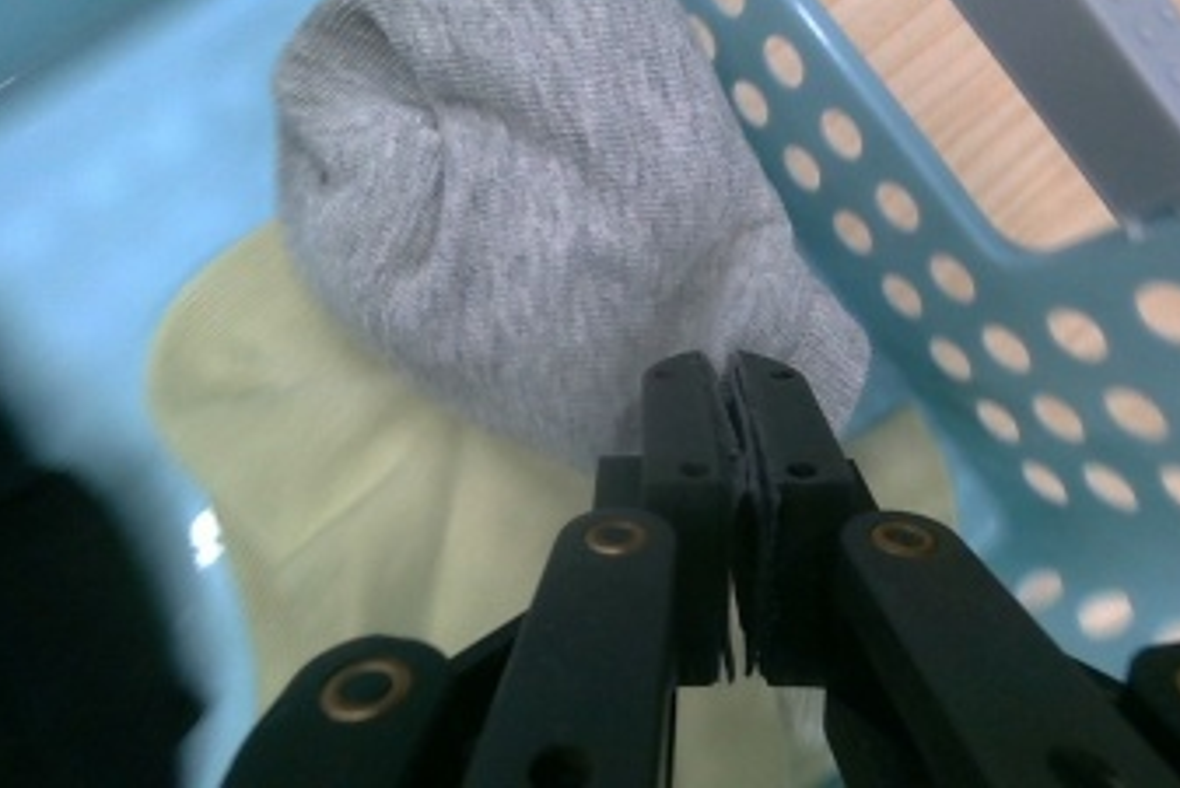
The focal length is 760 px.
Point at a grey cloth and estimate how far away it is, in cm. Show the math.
Position in the image: (537, 222)
Opposite edges: (361, 336), (734, 127)
Size in the image = √((734 - 361)² + (336 - 127)²) = 428 px
Physical size ≈ 5.9 cm
Distance = focal length · physical size / size in the image = 760 · 5.9 / 428 = 10.5 cm
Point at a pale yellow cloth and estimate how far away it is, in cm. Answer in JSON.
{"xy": [393, 516], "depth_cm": 13.5}
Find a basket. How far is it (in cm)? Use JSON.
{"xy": [1143, 372], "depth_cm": 10.6}
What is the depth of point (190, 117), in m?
0.138
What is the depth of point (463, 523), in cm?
13.7
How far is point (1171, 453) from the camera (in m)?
0.112
